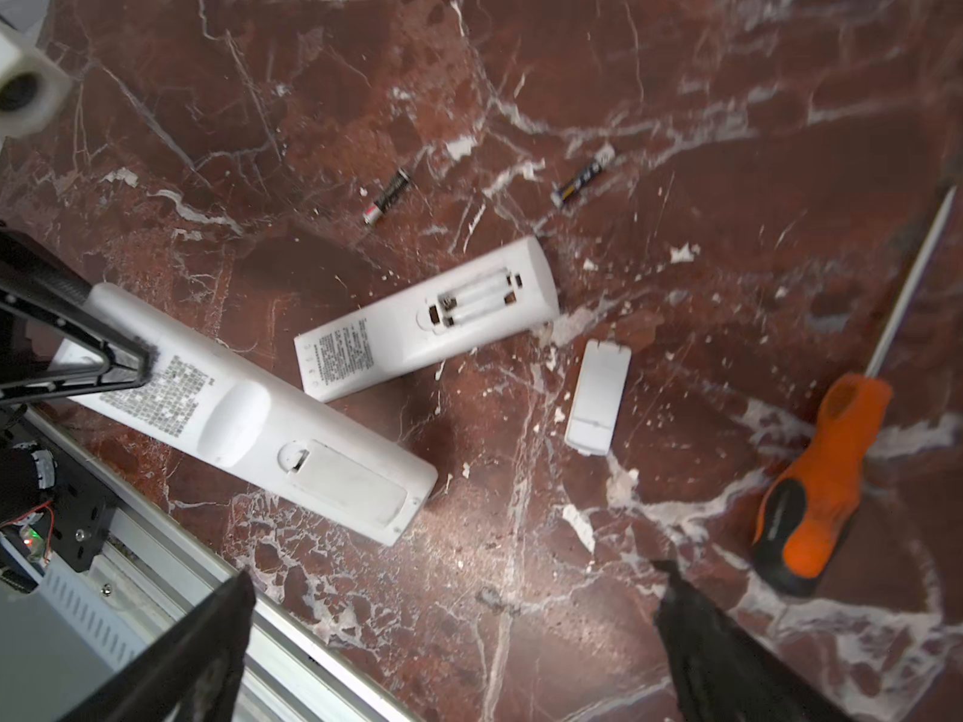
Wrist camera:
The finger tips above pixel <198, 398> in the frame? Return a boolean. False.
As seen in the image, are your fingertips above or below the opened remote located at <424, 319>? Below.
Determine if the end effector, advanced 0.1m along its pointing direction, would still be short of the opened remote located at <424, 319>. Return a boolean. True
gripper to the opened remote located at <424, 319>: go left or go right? Left.
